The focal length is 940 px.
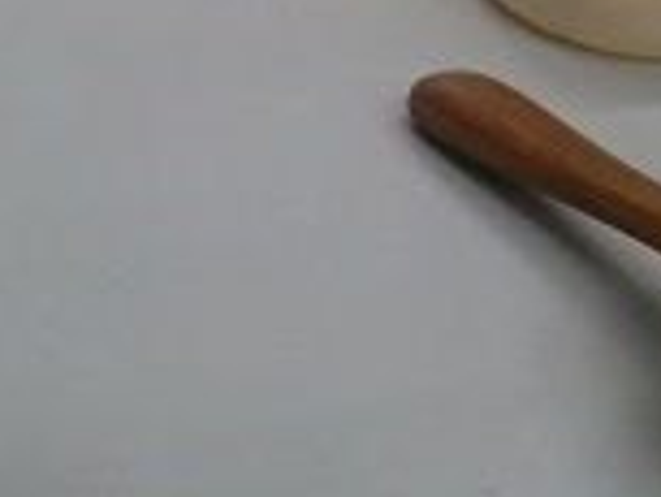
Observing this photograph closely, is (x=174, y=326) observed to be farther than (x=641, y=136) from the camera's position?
No

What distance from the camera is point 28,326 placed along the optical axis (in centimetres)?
19.0

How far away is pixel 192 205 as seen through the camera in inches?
9.23

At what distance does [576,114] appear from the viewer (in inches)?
12.54

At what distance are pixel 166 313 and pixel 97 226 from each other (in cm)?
3.3

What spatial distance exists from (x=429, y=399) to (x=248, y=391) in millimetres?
38

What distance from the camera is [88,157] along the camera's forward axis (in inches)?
9.52

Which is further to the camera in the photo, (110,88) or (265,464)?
(110,88)

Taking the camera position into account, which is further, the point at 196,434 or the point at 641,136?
the point at 641,136

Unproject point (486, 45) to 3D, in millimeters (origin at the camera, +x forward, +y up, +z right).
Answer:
(346, 74, 56)

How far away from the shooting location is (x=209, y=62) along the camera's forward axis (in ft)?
0.967

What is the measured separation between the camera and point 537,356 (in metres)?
0.219

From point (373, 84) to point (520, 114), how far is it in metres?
0.059

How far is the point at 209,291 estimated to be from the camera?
211 millimetres

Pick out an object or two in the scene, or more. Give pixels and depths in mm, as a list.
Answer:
- hairbrush (641,209): 232 mm

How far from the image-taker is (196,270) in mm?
215

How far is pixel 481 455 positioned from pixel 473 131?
0.340ft

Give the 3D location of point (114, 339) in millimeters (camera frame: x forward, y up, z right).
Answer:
(192, -19, -45)
